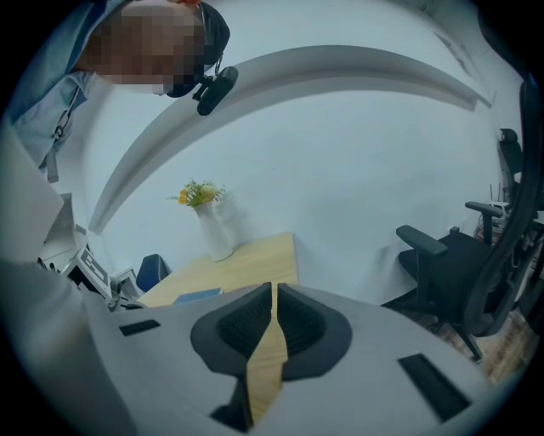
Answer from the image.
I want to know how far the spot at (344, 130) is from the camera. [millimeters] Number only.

471

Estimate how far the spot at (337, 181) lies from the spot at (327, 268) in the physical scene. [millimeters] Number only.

411

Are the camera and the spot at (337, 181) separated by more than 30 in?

no

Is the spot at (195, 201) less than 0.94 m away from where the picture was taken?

yes

